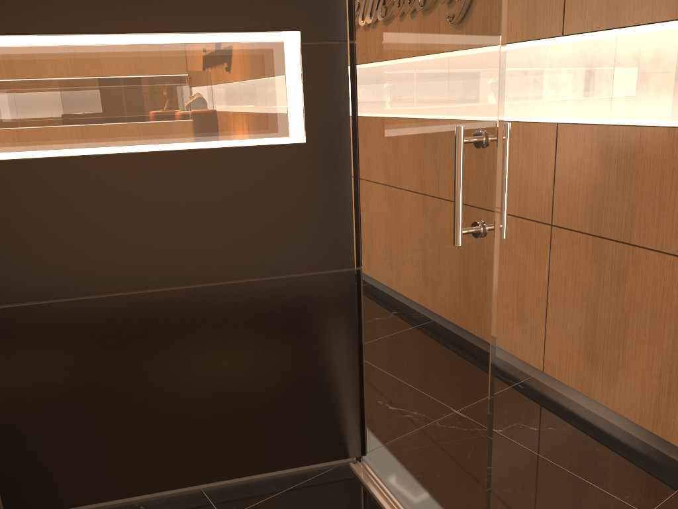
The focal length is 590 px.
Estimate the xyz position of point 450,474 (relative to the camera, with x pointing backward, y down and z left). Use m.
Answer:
(-1.93, 0.73, -0.37)

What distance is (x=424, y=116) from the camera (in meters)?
1.77

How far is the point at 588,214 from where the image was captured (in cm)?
280

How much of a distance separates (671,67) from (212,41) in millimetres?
1776

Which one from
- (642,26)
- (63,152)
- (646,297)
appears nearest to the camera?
(63,152)

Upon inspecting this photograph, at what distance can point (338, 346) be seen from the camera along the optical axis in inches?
97.5

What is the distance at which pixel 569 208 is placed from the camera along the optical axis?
9.52 ft

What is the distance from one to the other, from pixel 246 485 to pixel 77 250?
1232 mm

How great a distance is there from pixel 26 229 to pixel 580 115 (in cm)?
241

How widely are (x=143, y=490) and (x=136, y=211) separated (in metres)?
1.17

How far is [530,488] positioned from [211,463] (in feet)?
4.41

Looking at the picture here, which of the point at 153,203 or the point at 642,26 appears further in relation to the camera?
the point at 642,26

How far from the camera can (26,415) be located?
223 cm

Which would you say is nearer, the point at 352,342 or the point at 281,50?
the point at 281,50

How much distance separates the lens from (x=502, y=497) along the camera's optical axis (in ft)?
7.93

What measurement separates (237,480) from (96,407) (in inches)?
27.5

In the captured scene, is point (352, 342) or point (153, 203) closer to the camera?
point (153, 203)

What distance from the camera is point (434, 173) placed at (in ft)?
5.81

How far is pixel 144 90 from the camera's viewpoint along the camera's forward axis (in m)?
2.06

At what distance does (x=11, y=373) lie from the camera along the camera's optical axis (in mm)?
2184

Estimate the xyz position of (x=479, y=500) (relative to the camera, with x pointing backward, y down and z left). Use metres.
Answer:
(-1.80, 0.75, -0.43)

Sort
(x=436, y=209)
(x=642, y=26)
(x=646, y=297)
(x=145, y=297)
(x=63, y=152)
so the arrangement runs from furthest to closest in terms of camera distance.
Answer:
(x=646, y=297), (x=642, y=26), (x=145, y=297), (x=63, y=152), (x=436, y=209)

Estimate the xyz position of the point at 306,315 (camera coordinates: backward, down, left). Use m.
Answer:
(-2.41, 0.25, 0.13)
